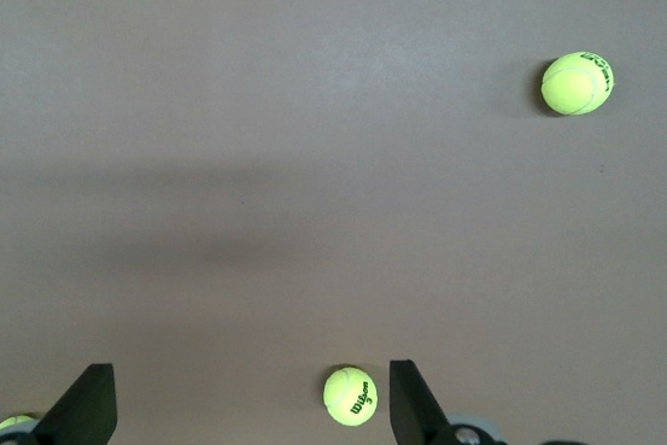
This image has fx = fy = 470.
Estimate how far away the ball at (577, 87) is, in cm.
49.3
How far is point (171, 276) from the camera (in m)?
0.608
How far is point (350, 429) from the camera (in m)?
0.641
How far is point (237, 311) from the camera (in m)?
0.613
